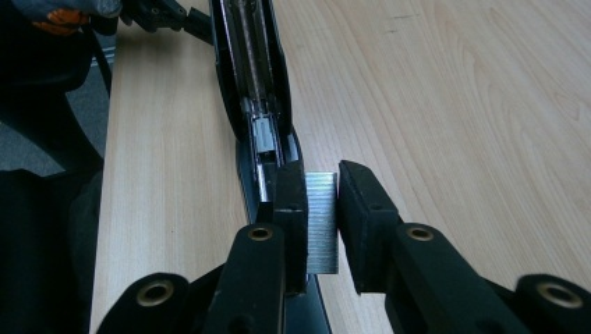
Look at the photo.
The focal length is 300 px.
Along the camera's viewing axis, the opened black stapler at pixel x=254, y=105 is 22 centimetres out.
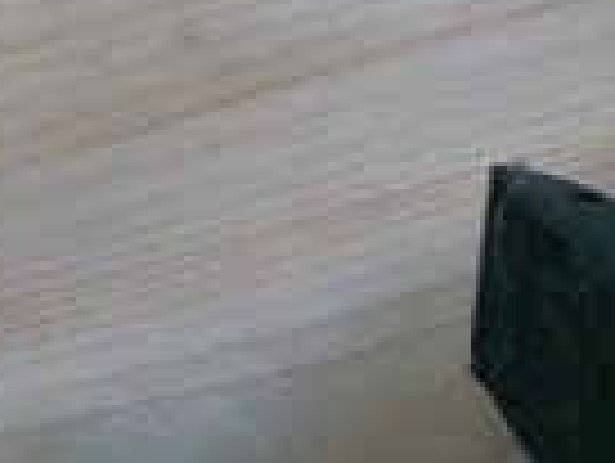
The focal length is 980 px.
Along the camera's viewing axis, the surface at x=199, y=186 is 15 centimetres out.
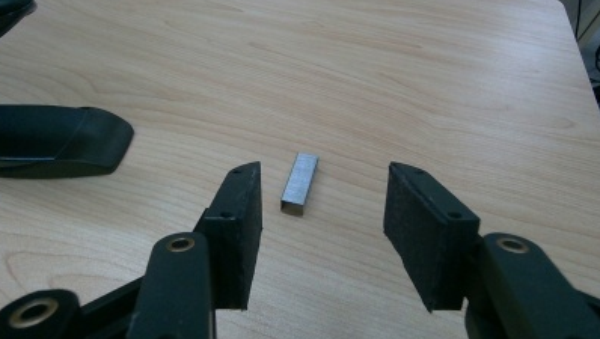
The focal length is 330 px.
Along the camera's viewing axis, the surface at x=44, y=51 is 27 centimetres out.
